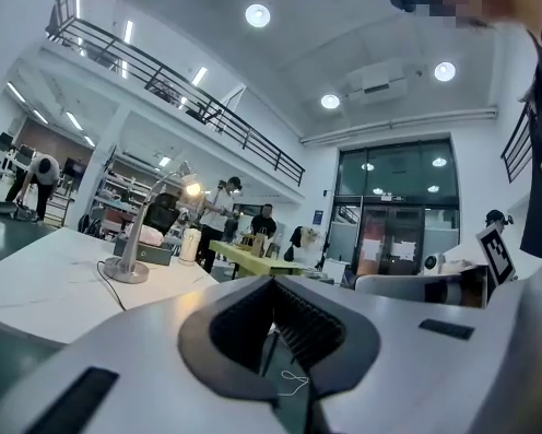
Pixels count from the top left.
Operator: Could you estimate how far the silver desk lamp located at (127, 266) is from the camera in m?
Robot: about 0.4m
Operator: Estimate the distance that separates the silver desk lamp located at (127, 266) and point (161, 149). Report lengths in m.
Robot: about 4.5m
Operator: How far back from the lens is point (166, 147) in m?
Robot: about 3.5m
